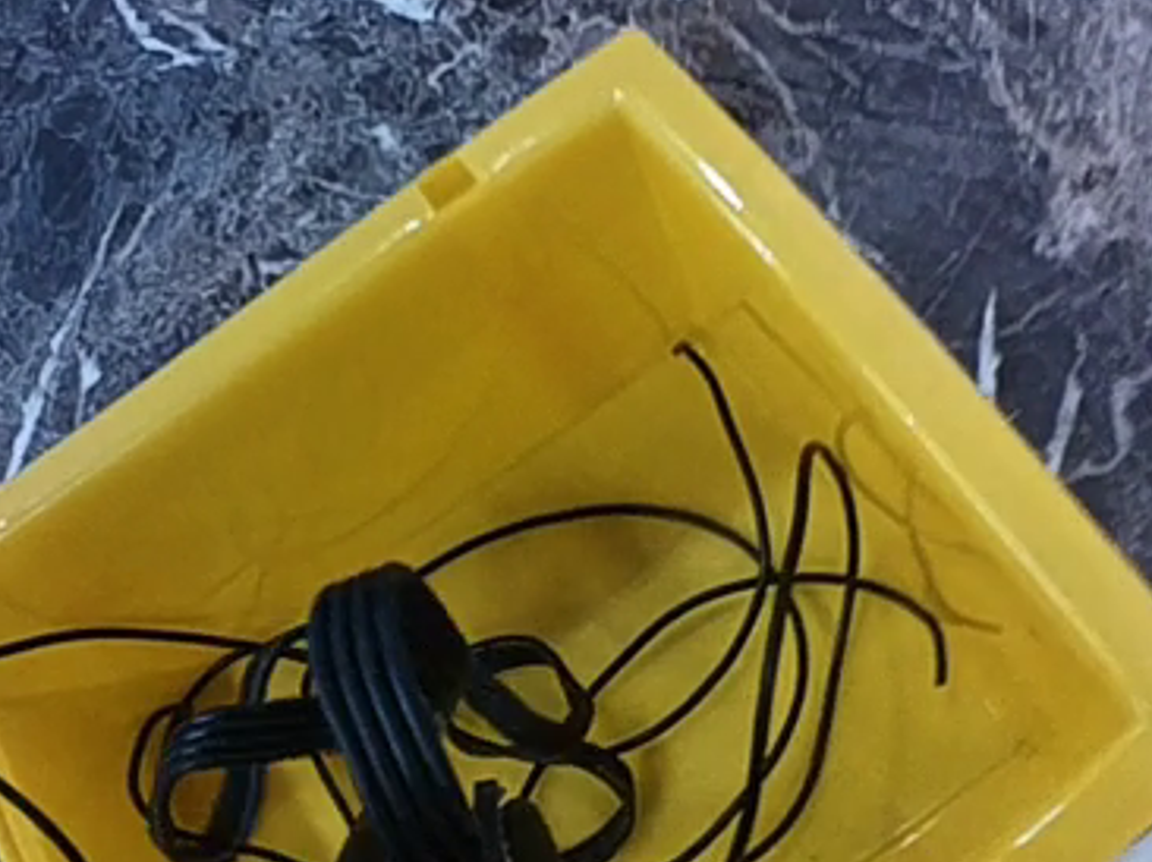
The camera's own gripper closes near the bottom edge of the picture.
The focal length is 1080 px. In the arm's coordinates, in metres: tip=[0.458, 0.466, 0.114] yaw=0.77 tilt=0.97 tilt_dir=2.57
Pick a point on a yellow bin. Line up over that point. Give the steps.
Yellow bin: at (461, 372)
Spot straight below the gripper: (446, 845)
Error right in the image: about -0.014 m
Error up in the image: about 0.072 m
Image right, in the arm's axes = (cos(yaw), sin(yaw)) = (cos(0.77), sin(0.77)) = (0.718, 0.696)
Image up, in the arm's axes = (-sin(yaw), cos(yaw)) = (-0.696, 0.718)
Move = error right * image right + error up * image up = -0.014 * (0.718, 0.696) + 0.072 * (-0.696, 0.718) = (-0.060, 0.042) m
Target = tip + move = (0.458, 0.466) + (-0.060, 0.042) = (0.398, 0.508) m
Length of the move = sqrt((-0.060)^2 + 0.042^2) = 0.073 m
Lined up before moving (within 0.02 m)? 0.073 >= 0.02, so no
